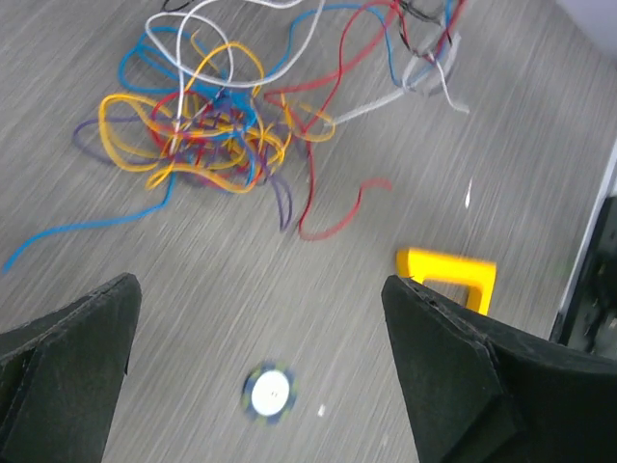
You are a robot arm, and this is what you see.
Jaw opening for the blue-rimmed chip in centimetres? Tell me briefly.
For the blue-rimmed chip, the width is 3.8 cm.
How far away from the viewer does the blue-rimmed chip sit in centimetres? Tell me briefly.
The depth of the blue-rimmed chip is 29.0 cm.
